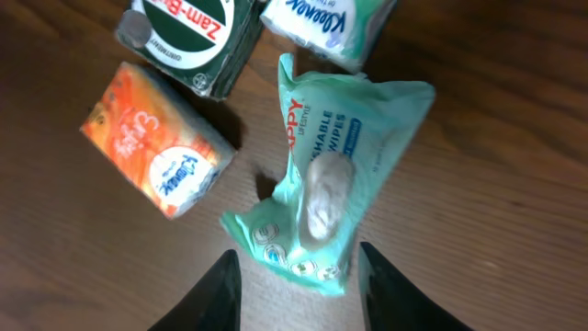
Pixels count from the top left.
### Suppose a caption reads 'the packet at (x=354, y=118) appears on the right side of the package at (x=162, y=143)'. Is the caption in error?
no

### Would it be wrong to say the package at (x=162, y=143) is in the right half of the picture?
yes

